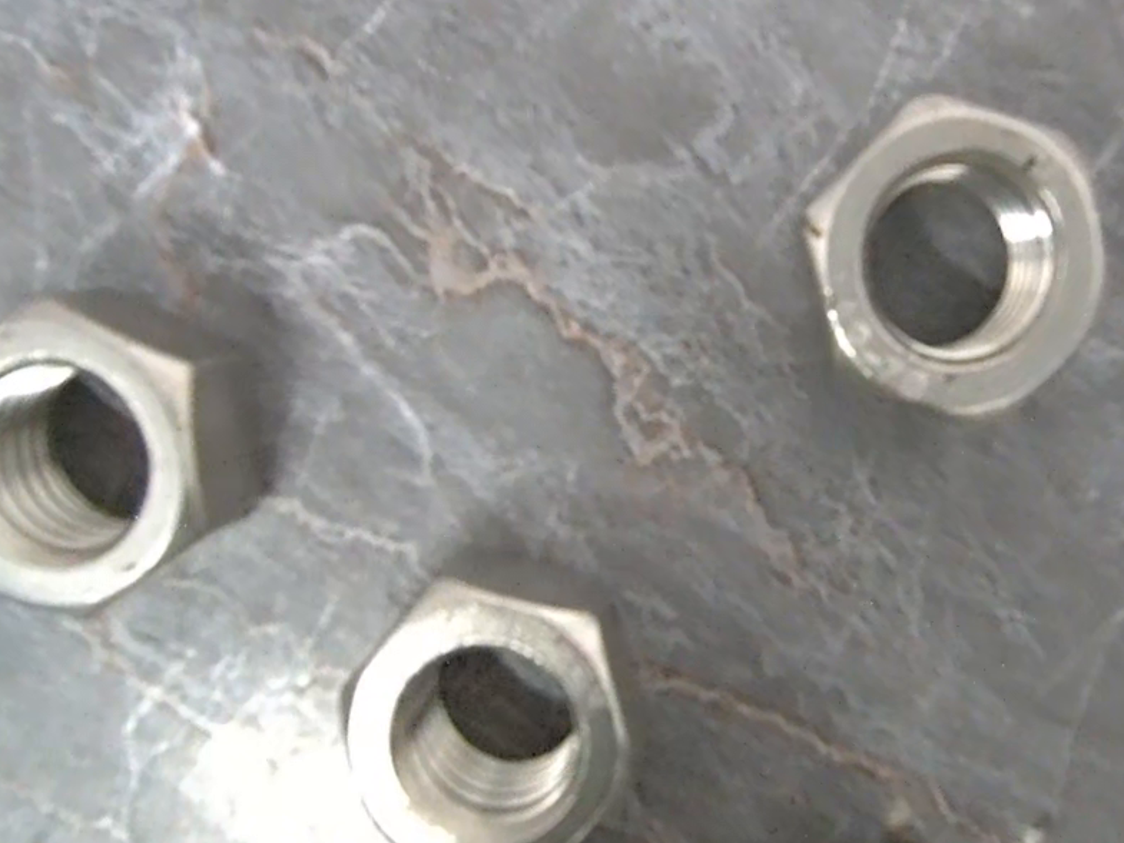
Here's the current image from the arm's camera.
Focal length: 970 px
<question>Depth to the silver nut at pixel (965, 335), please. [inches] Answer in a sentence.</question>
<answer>The silver nut at pixel (965, 335) has a depth from the camera of 3.5 inches.</answer>
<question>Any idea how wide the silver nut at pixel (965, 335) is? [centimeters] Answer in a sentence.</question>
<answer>The span of the silver nut at pixel (965, 335) from edge to edge is 2.5 centimeters.</answer>
